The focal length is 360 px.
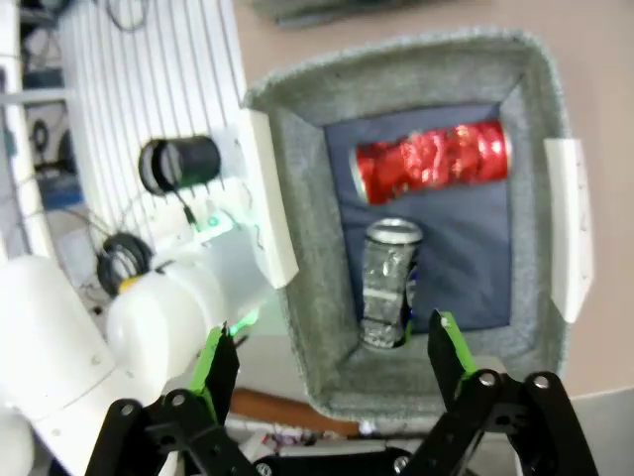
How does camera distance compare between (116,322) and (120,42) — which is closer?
(116,322)

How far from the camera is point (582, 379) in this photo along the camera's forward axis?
316mm

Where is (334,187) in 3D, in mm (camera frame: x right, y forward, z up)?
(16, 336, 54)

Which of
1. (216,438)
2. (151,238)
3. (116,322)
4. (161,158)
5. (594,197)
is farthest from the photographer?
(151,238)

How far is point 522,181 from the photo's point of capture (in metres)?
0.27

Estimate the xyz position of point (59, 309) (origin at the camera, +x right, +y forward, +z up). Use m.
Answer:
(-0.210, 0.239, -0.053)

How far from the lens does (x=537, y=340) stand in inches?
11.35

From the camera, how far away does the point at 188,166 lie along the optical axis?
18.81 inches

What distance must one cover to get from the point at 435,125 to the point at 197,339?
327 millimetres

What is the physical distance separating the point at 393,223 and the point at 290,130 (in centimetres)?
12.1

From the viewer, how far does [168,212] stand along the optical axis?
577 millimetres

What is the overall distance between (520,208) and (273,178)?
0.700 ft

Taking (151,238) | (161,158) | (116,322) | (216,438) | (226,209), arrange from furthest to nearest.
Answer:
(151,238) → (226,209) → (161,158) → (116,322) → (216,438)

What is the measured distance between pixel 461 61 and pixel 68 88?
0.73 meters

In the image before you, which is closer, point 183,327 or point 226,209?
point 183,327

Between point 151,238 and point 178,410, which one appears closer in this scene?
point 178,410

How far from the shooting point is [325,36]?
30.1 centimetres

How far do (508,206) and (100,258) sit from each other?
726mm

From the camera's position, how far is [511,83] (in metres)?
0.24

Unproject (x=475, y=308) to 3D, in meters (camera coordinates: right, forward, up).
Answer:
(0.155, 0.326, -0.062)

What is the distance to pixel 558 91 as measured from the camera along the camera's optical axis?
0.18 metres

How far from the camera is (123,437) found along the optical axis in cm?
7.7

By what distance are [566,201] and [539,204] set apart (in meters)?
0.07
